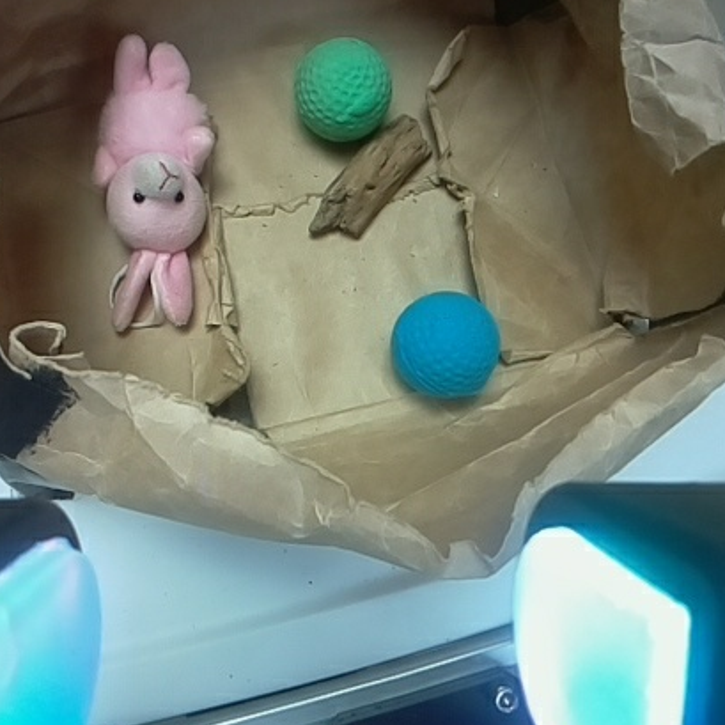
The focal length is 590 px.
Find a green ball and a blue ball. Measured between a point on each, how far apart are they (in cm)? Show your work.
Green ball: at (344, 89), depth ≈ 22.3 cm
Blue ball: at (445, 346), depth ≈ 21.2 cm
Offset across the image ≈ 10.4 cm
Depth offset = 22.3 - 21.2 = 1.1 cm
Total distance = sqrt(offset across the image^2 + depth offset^2) = sqrt(10.4^2 + 1.1^2) = 10.5 cm
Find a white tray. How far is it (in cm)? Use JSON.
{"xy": [280, 592], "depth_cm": 22.6}
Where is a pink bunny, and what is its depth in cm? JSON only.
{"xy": [155, 183], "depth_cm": 20.8}
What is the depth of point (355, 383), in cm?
23.9
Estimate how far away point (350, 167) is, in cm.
24.0
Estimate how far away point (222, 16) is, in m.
0.249
